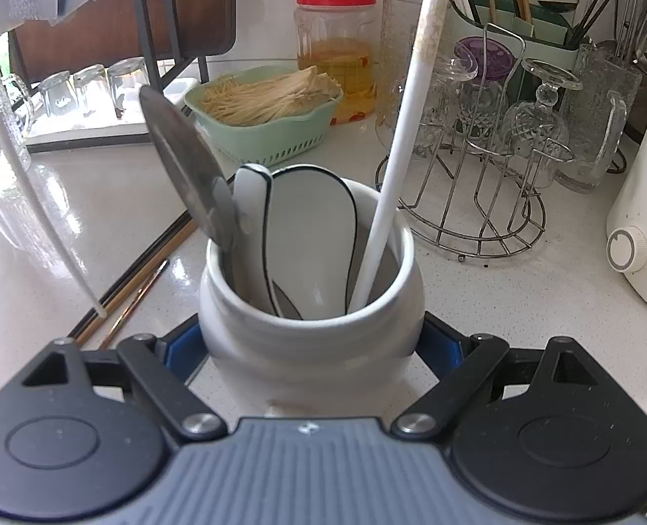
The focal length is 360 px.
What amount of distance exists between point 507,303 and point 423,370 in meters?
0.093

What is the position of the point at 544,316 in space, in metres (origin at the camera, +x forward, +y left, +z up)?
(0.245, -0.171, -0.046)

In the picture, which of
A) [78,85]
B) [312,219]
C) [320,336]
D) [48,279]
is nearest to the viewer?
[320,336]

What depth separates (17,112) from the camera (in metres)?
0.350

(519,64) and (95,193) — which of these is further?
(95,193)

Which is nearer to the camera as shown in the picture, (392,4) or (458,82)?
(458,82)

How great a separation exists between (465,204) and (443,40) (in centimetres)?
19.0

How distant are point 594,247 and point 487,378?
322 mm

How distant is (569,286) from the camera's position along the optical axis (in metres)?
0.262

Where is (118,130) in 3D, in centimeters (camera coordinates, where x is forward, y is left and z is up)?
(38.8, 25.9, 16.2)

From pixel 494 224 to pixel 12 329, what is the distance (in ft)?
1.419

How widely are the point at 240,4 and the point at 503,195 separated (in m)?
0.410

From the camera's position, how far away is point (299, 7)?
0.345 metres

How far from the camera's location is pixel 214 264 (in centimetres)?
9.9

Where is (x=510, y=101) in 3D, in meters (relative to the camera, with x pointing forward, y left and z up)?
(0.291, -0.180, 0.149)

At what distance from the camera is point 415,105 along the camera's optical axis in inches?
3.91

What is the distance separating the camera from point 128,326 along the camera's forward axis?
23.5cm

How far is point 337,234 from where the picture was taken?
0.404 feet

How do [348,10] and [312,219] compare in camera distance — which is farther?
[348,10]

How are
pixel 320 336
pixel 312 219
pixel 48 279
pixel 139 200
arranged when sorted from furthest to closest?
pixel 139 200 > pixel 48 279 > pixel 312 219 > pixel 320 336

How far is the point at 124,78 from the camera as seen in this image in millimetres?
373

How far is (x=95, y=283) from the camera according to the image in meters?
0.258

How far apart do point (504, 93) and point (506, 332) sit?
20.2cm
